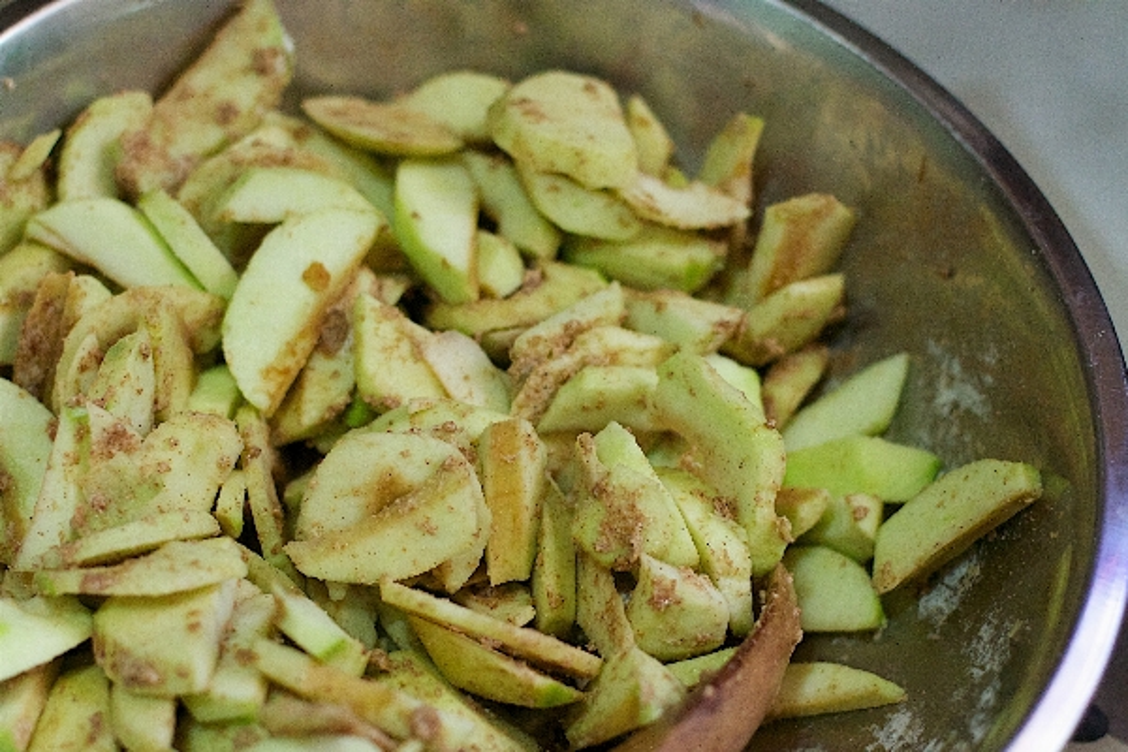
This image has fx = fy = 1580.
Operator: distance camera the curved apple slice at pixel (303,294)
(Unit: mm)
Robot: Looks like 467 millimeters.
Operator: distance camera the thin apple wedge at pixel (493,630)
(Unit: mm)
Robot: Looks like 398 millimeters.
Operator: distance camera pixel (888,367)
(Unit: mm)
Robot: Looks like 496 millimeters.
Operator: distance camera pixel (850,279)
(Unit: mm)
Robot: Looks like 521 millimeters.
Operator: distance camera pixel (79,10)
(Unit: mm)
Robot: Looks like 489 millimeters.
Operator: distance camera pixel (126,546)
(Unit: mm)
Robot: Looks like 392 millimeters.
